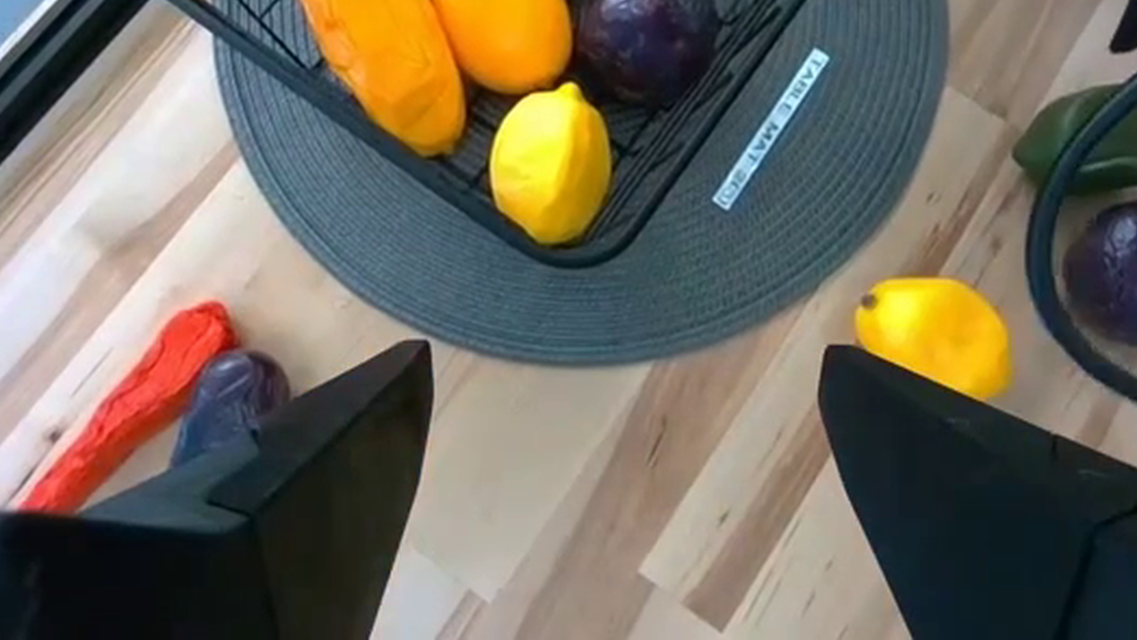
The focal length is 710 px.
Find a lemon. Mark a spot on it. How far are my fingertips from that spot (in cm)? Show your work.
Where the fingertips would meet: at (643, 378), depth ≈ 11.0 cm
Lemon: at (550, 168), depth ≈ 29.5 cm
Forward = object depth - fingertip depth = 29.5 - 11.0 = 18.5 cm
Right of the fingertips ≈ -2.2 cm
Down from the fingertips ≈ -5.6 cm
Total distance = √(forward² + right² + down²) = √(18.5² + (-2.2)² + (-5.6)²) = 19.5 cm
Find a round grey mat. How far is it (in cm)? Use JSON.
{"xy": [832, 142], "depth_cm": 34.3}
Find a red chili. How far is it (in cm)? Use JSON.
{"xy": [135, 400], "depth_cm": 29.9}
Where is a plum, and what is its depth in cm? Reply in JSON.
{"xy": [643, 37], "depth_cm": 29.8}
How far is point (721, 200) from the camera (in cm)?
33.7
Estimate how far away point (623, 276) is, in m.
0.330
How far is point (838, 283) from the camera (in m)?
0.331
